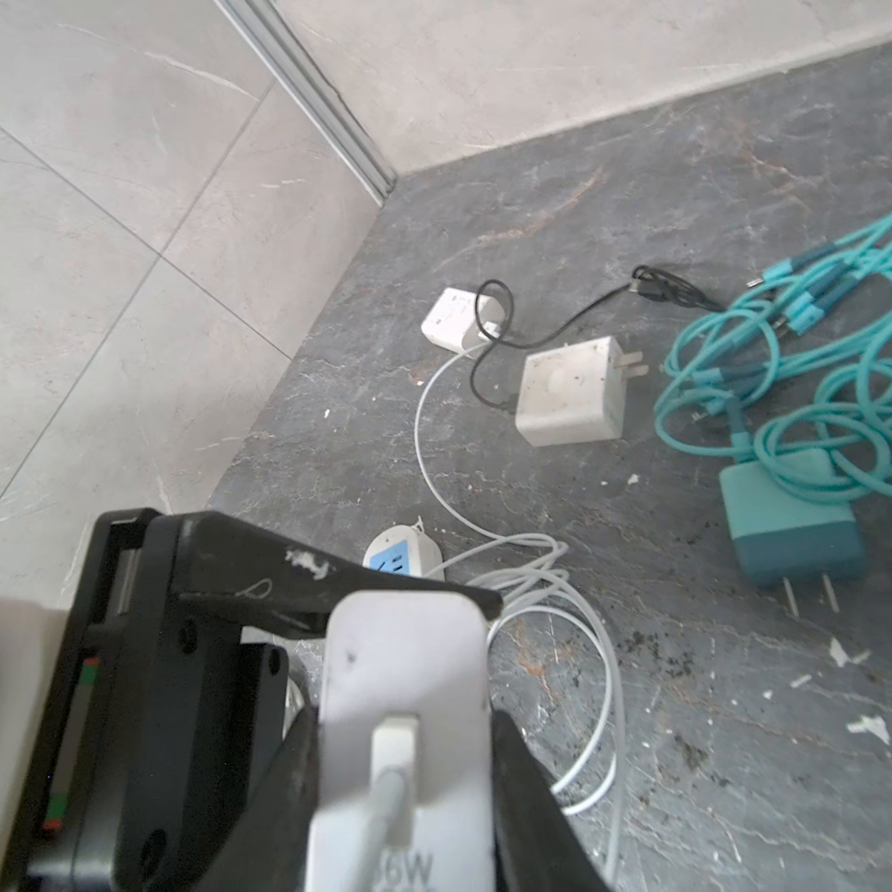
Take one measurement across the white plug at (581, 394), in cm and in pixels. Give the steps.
Actual size ≈ 5.7 cm
Edge pixels: (575, 344), (587, 440)
Size in the image = √((587 - 575)² + (440 - 344)²) = 97 px
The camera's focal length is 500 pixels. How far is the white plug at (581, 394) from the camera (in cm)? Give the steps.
Distance = focal length · actual size / size in the image = 500 · 5.7 / 97 = 29.4 cm
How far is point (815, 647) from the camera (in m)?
0.200
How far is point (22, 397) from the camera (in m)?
0.561
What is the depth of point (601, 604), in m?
0.262
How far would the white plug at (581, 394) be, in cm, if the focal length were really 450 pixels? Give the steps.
Distance = focal length · actual size / size in the image = 450 · 5.7 / 97 = 26.4 cm
